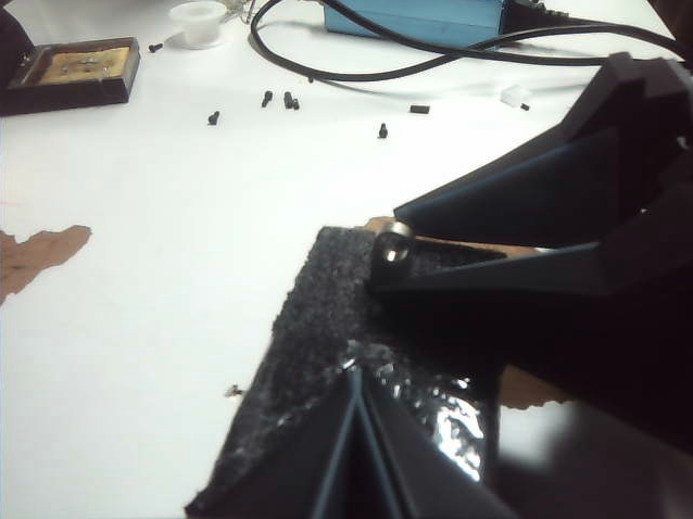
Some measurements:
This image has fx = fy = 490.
**Question:** Of the surface at (199, 254) and the surface at (282, 16), which sits deeper in the scene?
**Answer:** the surface at (282, 16)

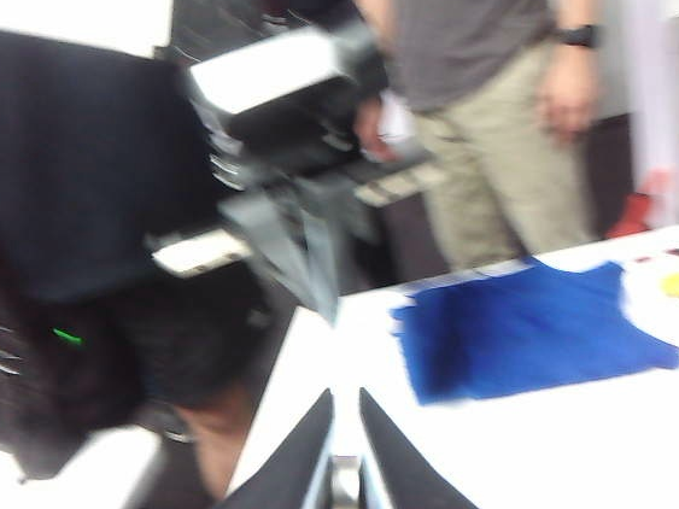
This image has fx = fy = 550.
**Question:** Of the surface at (402, 362) and the surface at (300, 220), which sits deeper in the scene?
**Answer:** the surface at (402, 362)

